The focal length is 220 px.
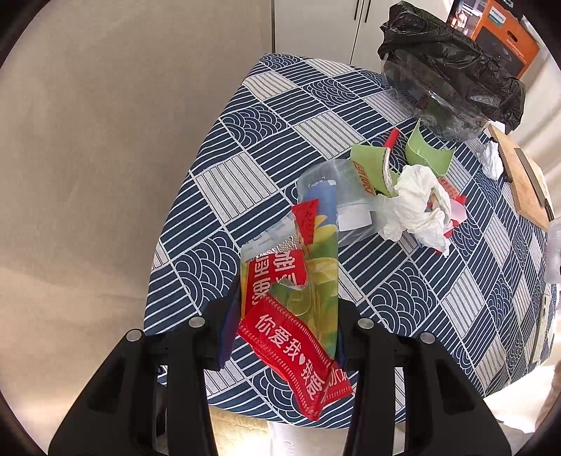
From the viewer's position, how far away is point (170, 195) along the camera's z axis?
1.705ft

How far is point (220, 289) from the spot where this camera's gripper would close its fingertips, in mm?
103

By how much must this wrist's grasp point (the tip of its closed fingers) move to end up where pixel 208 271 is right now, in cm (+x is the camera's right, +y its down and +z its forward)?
(-7.4, 1.0, 8.4)

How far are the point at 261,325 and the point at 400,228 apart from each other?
0.168 meters

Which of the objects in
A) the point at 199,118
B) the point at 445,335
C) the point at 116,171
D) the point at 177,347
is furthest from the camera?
the point at 199,118

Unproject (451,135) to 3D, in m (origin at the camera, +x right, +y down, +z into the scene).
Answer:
(0.289, -0.156, 0.251)

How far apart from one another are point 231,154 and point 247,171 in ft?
0.116

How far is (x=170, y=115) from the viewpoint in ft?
1.372

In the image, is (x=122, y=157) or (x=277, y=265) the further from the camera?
(x=122, y=157)

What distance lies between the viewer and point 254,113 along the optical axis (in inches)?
11.23

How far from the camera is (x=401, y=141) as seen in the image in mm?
271

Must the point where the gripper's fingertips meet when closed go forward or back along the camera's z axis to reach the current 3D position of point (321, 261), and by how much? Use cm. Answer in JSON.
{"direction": "back", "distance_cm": 4.3}

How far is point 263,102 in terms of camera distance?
29.4cm

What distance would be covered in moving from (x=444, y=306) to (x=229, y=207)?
28.7 cm

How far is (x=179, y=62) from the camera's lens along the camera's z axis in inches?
14.29

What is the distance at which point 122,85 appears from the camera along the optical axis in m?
0.241

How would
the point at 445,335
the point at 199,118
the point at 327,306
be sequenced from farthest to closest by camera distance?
the point at 199,118 → the point at 445,335 → the point at 327,306

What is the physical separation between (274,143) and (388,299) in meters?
0.232

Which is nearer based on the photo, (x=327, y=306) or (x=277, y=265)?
(x=327, y=306)

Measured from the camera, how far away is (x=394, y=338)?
70 mm

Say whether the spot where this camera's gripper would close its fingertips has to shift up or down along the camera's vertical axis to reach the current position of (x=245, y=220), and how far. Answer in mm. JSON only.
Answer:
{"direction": "up", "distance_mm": 43}

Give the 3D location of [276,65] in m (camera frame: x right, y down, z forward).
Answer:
(-0.007, -0.315, 0.334)

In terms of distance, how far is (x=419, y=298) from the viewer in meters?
0.201

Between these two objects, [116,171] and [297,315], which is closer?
[297,315]

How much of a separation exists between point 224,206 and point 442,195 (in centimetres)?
23.5

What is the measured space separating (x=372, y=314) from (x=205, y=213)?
0.702ft

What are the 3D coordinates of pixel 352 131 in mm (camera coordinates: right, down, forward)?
(103, -137, 274)
